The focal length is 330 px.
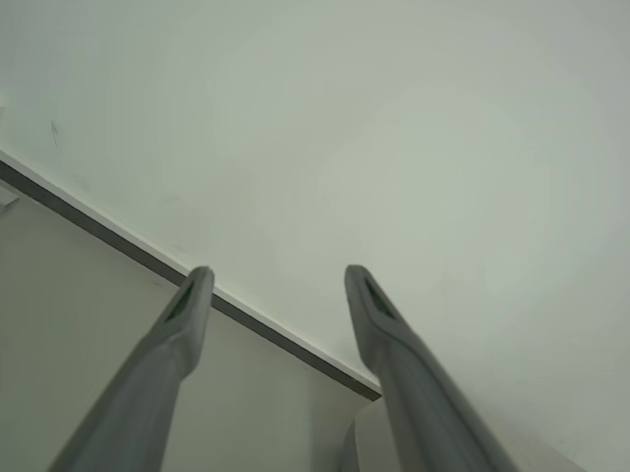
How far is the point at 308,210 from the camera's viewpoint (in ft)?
2.294

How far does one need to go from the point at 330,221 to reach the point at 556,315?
0.631 meters

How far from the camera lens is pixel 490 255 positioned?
0.777 m

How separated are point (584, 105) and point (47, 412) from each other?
1.029m

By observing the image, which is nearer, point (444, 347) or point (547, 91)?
point (547, 91)

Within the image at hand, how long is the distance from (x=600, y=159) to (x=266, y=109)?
0.650m

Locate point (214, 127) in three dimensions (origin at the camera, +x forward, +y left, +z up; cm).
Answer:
(60.5, 18.9, 20.6)

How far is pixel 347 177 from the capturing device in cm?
67.2

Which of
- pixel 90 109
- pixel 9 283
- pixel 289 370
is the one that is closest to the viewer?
pixel 9 283

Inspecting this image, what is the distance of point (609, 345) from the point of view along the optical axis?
36.31 inches

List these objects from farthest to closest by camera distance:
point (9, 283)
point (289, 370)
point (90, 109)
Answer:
point (289, 370) → point (90, 109) → point (9, 283)

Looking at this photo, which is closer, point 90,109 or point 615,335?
point 90,109

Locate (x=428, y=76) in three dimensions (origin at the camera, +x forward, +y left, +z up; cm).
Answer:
(59.8, -19.4, 27.6)

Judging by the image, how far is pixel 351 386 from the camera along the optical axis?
3.155 feet

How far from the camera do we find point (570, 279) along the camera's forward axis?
2.669ft

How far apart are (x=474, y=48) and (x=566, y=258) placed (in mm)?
515

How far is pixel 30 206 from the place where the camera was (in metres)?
0.610

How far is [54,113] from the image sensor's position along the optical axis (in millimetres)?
565

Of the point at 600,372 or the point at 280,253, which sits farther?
the point at 600,372

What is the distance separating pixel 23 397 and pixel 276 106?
0.621 m

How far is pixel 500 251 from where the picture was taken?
30.43 inches

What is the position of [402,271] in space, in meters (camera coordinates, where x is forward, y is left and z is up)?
(0.786, -0.201, -0.085)
